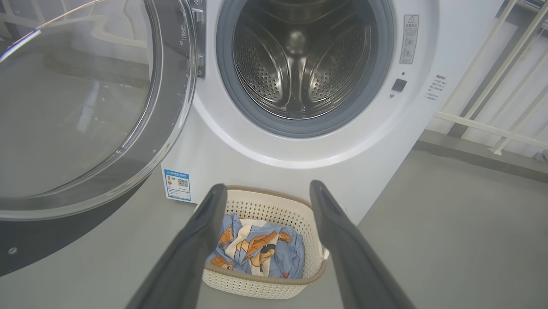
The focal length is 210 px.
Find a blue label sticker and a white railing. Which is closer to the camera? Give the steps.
Blue label sticker: pixel (177, 179), depth ≈ 55.1 cm
White railing: pixel (503, 116), depth ≈ 121.3 cm
Compare the depths: 55.1 < 121.3
Closer to the camera: blue label sticker
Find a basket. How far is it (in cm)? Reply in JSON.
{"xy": [282, 209], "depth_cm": 56.4}
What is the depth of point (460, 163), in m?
1.278
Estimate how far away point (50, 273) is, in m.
0.404
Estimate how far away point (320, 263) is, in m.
0.424
